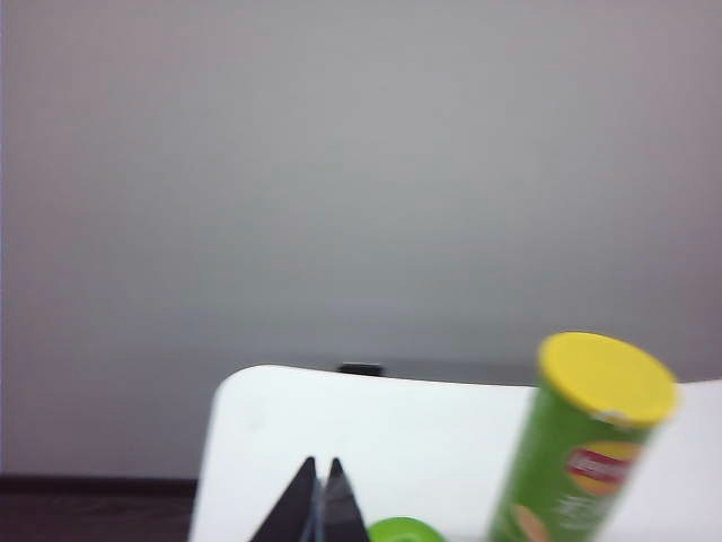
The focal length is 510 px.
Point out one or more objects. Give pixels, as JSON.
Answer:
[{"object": "apple", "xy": [404, 531]}]

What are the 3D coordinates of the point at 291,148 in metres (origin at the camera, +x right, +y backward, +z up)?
(-0.117, -0.761, 0.184)

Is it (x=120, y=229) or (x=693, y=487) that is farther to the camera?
(x=120, y=229)

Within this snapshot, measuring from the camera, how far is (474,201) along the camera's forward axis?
82.6 cm

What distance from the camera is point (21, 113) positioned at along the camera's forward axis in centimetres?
70.9

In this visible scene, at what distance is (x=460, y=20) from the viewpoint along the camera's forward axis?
687 millimetres

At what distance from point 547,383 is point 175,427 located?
936 millimetres

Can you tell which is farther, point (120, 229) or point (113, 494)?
point (113, 494)

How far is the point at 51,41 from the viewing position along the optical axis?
0.67 metres

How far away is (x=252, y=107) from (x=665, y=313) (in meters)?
0.82

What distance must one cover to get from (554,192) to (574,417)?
627 mm

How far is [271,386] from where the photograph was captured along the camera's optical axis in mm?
528

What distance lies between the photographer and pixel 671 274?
92.8cm

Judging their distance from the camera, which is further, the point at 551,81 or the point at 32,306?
the point at 32,306

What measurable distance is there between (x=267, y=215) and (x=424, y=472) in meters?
0.49

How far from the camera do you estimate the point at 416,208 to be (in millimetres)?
825

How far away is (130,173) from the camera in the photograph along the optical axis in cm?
76.3

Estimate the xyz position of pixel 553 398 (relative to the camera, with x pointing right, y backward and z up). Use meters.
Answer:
(0.099, -0.277, -0.068)
